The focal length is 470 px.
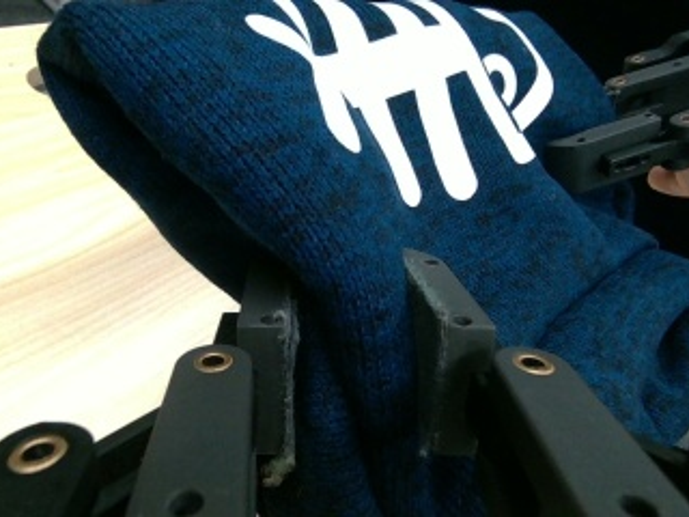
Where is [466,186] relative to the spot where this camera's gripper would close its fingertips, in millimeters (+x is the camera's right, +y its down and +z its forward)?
(35, -28, 25)

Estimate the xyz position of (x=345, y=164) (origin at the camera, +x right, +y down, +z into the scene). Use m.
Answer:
(0.000, -0.017, 0.087)

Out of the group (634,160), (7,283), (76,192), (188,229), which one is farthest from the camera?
(76,192)

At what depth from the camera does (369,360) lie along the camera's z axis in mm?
84

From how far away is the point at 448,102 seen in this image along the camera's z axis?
0.14m

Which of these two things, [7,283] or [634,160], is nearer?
[634,160]

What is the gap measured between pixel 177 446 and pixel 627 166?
0.20 metres

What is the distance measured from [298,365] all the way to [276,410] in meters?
0.01

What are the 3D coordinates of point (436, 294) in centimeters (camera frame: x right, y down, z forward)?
(1.6, 0.6, 8.3)

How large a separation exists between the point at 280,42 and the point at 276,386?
0.06m

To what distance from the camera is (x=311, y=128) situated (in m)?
0.08

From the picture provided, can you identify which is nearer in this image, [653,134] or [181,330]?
[653,134]

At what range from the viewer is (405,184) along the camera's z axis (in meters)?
0.12

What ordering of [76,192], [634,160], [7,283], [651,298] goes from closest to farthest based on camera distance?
[651,298], [634,160], [7,283], [76,192]

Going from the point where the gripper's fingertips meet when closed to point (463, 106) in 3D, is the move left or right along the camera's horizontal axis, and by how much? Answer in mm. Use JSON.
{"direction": "right", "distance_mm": 36}

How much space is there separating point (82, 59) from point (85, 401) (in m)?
0.21

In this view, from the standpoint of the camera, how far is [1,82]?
0.34 meters

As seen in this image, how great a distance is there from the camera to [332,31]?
11.3 cm

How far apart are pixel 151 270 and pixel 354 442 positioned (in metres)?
0.24

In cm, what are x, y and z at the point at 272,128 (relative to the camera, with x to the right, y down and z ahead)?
(-1.2, -2.2, 7.8)

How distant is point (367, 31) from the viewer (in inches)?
4.78

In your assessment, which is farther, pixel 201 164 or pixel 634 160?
pixel 634 160

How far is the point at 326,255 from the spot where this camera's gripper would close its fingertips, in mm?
35

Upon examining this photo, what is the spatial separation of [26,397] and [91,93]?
0.20m

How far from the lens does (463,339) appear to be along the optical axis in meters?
0.07

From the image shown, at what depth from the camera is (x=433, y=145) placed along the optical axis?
13.2 centimetres

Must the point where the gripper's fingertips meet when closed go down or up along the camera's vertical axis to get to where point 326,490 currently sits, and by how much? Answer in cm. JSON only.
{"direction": "down", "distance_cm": 3.5}
